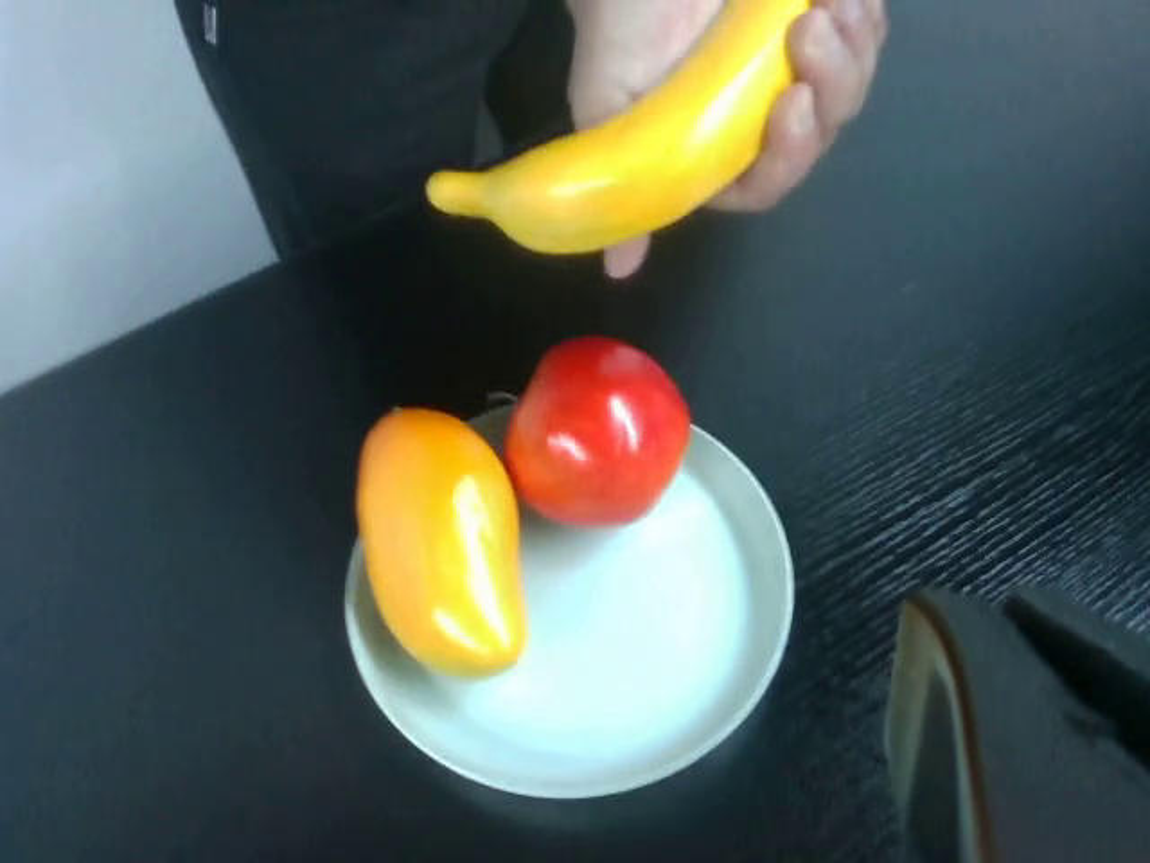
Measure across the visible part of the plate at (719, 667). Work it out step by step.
Real size ≈ 17.5 cm
Opposite edges: (378, 705), (791, 565)
Size in pixels = √((791 - 378)² + (705 - 565)²) = 436 px
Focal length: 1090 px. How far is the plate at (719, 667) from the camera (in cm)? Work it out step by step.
Depth = focal length · real size / size in pixels = 1090 · 17.5 / 436 = 43.8 cm
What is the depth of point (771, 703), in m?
0.43
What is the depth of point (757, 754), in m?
0.42
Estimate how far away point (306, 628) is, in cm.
46.7
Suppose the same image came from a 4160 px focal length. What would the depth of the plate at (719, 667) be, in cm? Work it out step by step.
Depth = focal length · real size / size in pixels = 4160 · 17.5 / 436 = 167.0 cm
